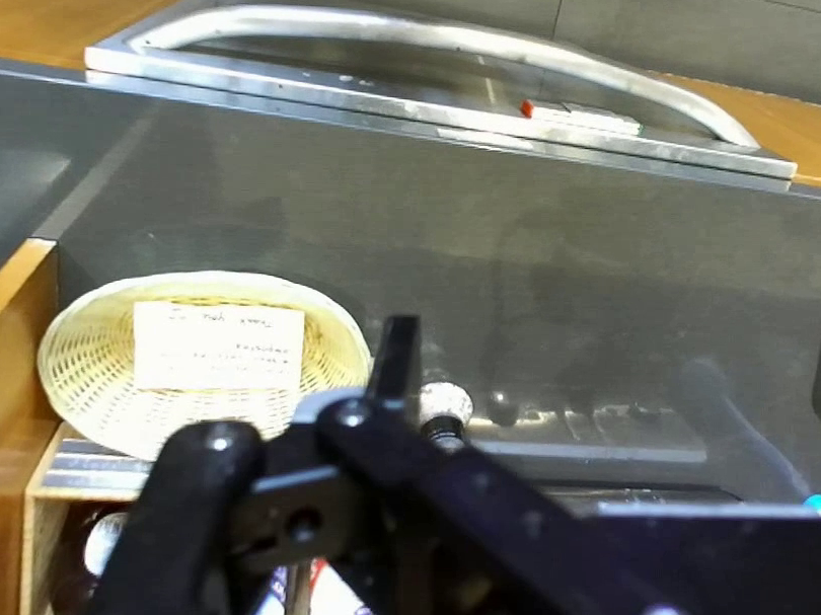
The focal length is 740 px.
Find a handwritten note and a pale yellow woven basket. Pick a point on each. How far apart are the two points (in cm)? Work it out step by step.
Handwritten note: pixel (207, 347), depth ≈ 58.1 cm
Pale yellow woven basket: pixel (122, 414), depth ≈ 57.2 cm
Difference in the image plane ≈ 8.0 cm
Depth difference = 58.1 - 57.2 = 0.9 cm
Total distance = √(difference in the image plane² + depth difference²) = √(8.0² + 0.9²) = 8.1 cm
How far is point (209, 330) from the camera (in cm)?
57.7
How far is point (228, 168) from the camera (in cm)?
54.6
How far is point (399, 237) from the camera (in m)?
0.587
